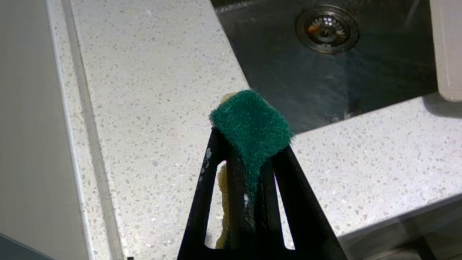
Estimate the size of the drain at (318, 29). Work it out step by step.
Physical span ≈ 11.5 cm
Endpoints: (296, 29), (357, 29)
Span in pixels = 357 - 296 = 61 px
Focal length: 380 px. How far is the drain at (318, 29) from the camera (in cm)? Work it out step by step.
Depth = focal length × physical span / span in pixels = 380 × 11.5 / 61 = 71.6 cm
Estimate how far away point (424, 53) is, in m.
0.687
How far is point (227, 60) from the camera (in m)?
0.398
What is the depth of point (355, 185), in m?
0.325
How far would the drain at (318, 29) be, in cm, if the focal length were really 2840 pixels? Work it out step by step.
Depth = focal length × physical span / span in pixels = 2840 × 11.5 / 61 = 535.4 cm
